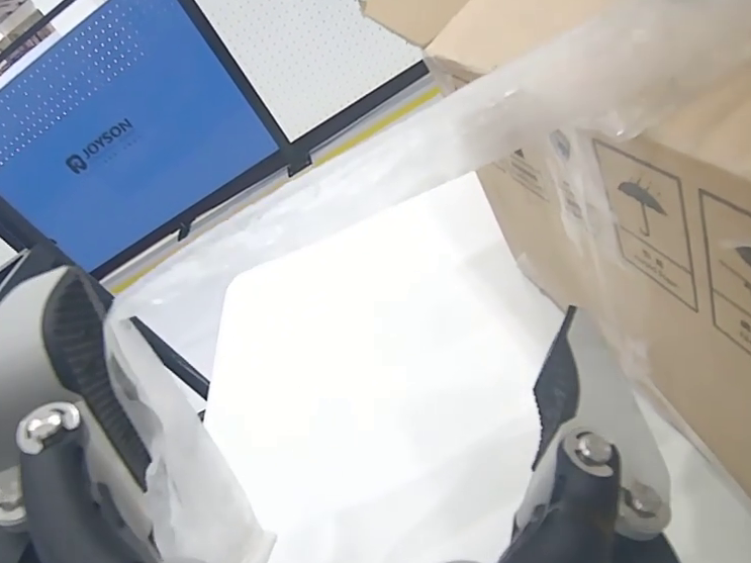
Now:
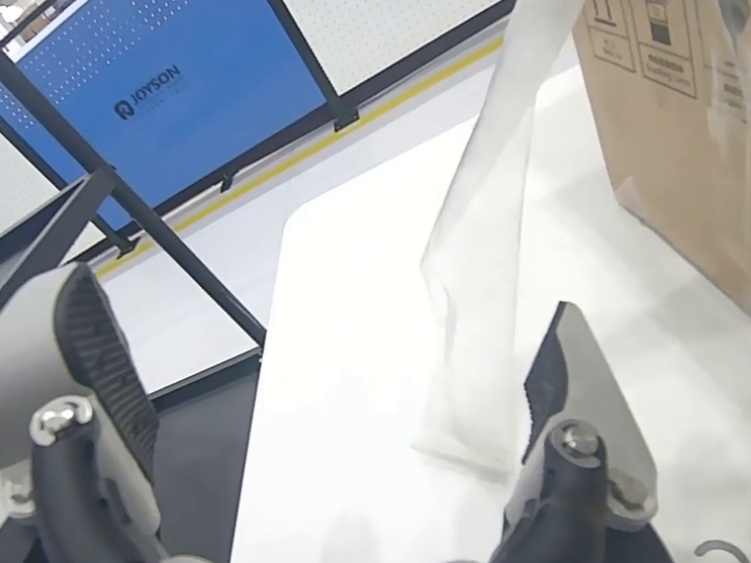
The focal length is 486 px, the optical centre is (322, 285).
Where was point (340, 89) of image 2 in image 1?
[291, 136]
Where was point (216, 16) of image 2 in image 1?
[168, 70]
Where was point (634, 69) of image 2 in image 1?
[504, 169]
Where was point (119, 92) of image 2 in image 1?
[71, 146]
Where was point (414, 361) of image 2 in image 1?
[341, 432]
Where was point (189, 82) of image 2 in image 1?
[143, 133]
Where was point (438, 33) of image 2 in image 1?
[382, 80]
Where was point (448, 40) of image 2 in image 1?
[392, 87]
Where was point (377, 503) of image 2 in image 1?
out of view
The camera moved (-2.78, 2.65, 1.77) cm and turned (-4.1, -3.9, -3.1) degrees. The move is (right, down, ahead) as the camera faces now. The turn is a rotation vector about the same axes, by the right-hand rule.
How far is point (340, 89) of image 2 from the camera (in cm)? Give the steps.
Match in image 1: (291, 136)
Lens distortion: small
Corrected for the turn = (291, 136) rotated by (4.1, 3.9, 3.1) degrees = (333, 97)
Parallax in y = 97 - 89 = 8 px, too small to triangulate
Estimated depth: about 230.7 cm
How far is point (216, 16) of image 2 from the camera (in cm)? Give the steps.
Match in image 1: (168, 70)
Lens distortion: small
Corrected for the turn = (168, 70) rotated by (4.1, 3.9, 3.1) degrees = (212, 24)
Parallax in y = 24 - 16 = 8 px, too small to triangulate
Estimated depth: about 209.1 cm
